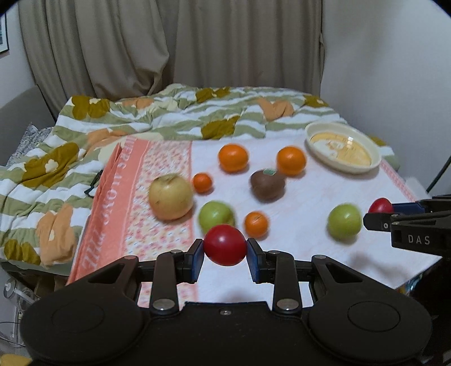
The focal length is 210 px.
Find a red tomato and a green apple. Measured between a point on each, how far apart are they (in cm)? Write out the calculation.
Red tomato: at (224, 244), depth ≈ 13.9 cm
Green apple: at (215, 212), depth ≈ 27.8 cm
Offset across the image ≈ 1.7 cm
Depth offset = 27.8 − 13.9 = 13.9 cm
Total distance = √(offset across the image² + depth offset²) = √(1.7² + 13.9²) = 14.0 cm
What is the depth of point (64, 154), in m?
0.752
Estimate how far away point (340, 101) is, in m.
1.150
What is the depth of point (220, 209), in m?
0.281
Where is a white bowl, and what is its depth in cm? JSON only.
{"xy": [360, 149], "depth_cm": 45.5}
